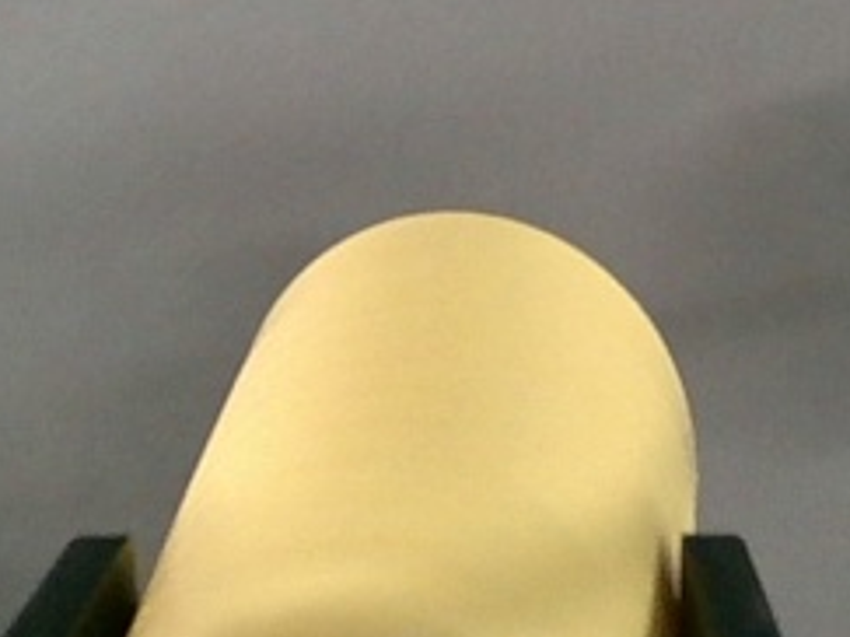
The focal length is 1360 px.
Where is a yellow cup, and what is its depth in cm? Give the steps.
Position in the image: (428, 519)
Edge pixels: (153, 580), (669, 619)
Span in pixels = √((669 - 153)² + (619 - 580)²) = 517 px
Physical span ≈ 5.3 cm
Distance from the camera = focal length × physical span / span in pixels = 1360 × 5.3 / 517 = 13.9 cm
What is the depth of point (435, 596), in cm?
12.0
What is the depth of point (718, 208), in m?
0.30
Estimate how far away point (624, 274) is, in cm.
30.3
